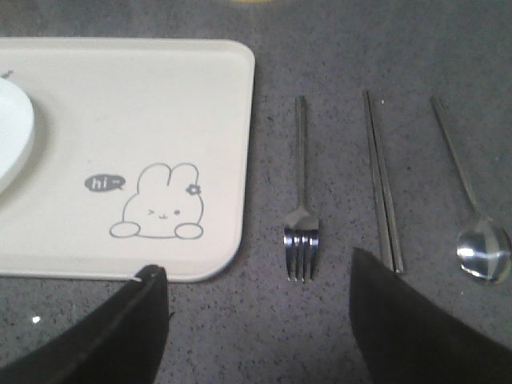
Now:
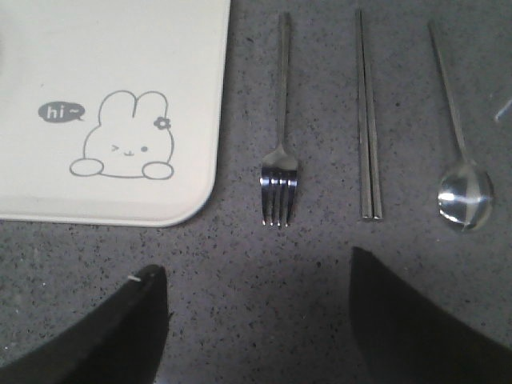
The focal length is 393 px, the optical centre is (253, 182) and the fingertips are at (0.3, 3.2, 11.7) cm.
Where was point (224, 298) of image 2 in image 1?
[251, 353]
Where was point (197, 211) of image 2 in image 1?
[224, 267]
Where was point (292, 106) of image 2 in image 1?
[310, 172]
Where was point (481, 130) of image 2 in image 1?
[491, 188]
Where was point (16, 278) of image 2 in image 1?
[53, 333]
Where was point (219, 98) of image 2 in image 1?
[244, 166]
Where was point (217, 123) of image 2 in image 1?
[242, 188]
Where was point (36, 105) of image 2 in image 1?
[83, 177]
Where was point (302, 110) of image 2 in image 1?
[320, 175]
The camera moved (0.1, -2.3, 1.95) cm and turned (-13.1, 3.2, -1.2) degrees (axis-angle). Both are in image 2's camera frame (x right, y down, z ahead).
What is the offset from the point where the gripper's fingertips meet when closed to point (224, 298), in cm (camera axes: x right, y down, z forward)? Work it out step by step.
Same point in image 1: (251, 353)
Lens distortion: small
Without the rotation = (251, 353) rotated by (13.1, -3.2, 1.2) degrees = (227, 254)
Parallax in y = 254 - 298 = -44 px
Pixels from centre = 254 - 182 = 72 px
Depth = (focal length · move down - pixels from centre · move ahead) / parallax = (393 · (-2.3) - 72 · 1.95) / (-44) = (-903.9 - 140.4) / (-44) = -1044.3 / (-44) = 23.7 cm
Right of the camera = (x - centre x) · depth / focal length = (224 - 253) · 23.7 / 393 = -1.7 cm
Down from the camera = (y - centre y) · depth / focal length = (298 - 182) · 23.7 / 393 = 7.0 cm
From the fingertips = (right, down, depth) - fingertips = (-1.7, 7.0, 23.7) - (0.3, 3.2, 11.7) = (-2.0, 3.8, 12.0) cm
Is that point where the fingertips would close? no
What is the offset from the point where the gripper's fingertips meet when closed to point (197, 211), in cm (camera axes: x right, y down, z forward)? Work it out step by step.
Same point in image 1: (224, 267)
Lens distortion: small
Without the rotation = (224, 267) rotated by (13.1, -3.2, 1.2) degrees = (202, 175)
Parallax in y = 175 - 211 = -36 px
Pixels from centre = 175 - 182 = -7 px
Depth = (focal length · move down - pixels from centre · move ahead) / parallax = (393 · (-2.3) - (-7) · 1.95) / (-36) = (-903.9 - (-13.65)) / (-36) = -890.25 / (-36) = 24.7 cm
Right of the camera = (x - centre x) · depth / focal length = (197 - 253) · 24.7 / 393 = -3.5 cm
Down from the camera = (y - centre y) · depth / focal length = (211 - 182) · 24.7 / 393 = 1.8 cm
From the fingertips = (right, down, depth) - fingertips = (-3.5, 1.8, 24.7) - (0.3, 3.2, 11.7) = (-3.8, -1.4, 13.0) cm
Is that point where the fingertips would close? no
